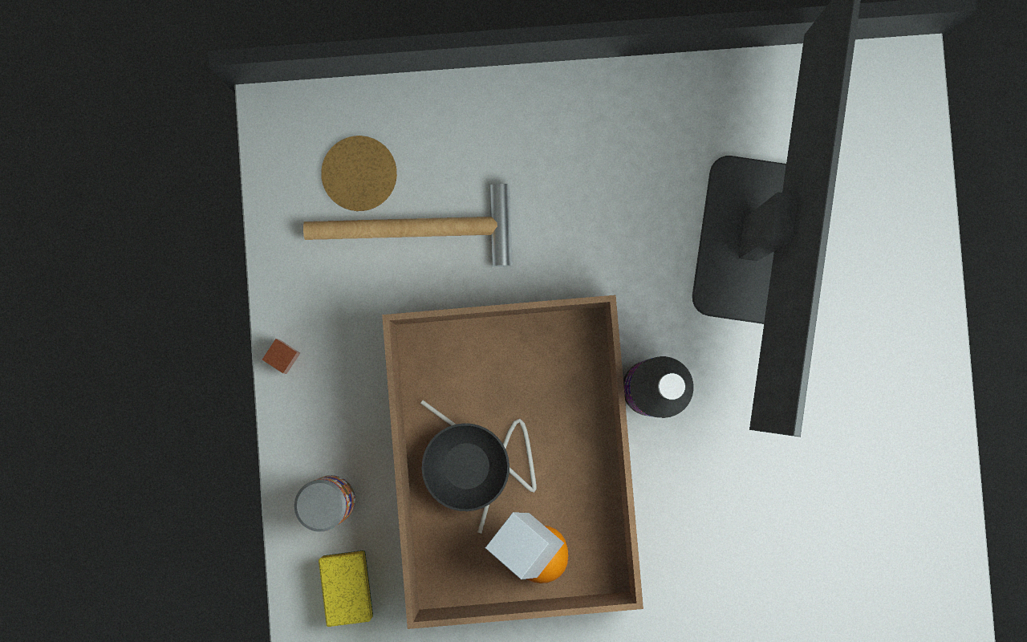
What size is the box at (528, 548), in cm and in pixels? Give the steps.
Actual span ≈ 7.7 cm
Edge pixels: (501, 527), (547, 564)
Span in the image = √((547 - 501)² + (564 - 527)²) = 59 px
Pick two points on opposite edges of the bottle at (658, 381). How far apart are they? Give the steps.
Actual span ≈ 7.2 cm
Edge pixels: (658, 357), (658, 416)
Span in the image = 416 - 357 = 59 px
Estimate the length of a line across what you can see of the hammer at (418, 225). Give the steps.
Actual span ≈ 27.8 cm
Edge pixels: (303, 225), (510, 225)
Span in the image = 510 - 303 = 207 px
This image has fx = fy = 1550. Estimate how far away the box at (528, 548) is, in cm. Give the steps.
Depth = focal length × actual span / span in the image = 1550 × 7.7 / 59 = 202.3 cm
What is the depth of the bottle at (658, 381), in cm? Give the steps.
Depth = focal length × actual span / span in the image = 1550 × 7.2 / 59 = 189.2 cm
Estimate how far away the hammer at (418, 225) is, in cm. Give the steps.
Depth = focal length × actual span / span in the image = 1550 × 27.8 / 207 = 208.2 cm
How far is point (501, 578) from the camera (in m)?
2.078
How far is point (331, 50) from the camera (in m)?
1.994
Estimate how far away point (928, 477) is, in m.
2.086
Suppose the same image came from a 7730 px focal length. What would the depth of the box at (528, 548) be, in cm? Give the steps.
Depth = focal length × actual span / span in the image = 7730 × 7.7 / 59 = 1008.8 cm
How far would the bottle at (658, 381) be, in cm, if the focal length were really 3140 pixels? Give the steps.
Depth = focal length × actual span / span in the image = 3140 × 7.2 / 59 = 383.2 cm
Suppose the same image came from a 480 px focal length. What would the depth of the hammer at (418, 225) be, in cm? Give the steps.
Depth = focal length × actual span / span in the image = 480 × 27.8 / 207 = 64.5 cm
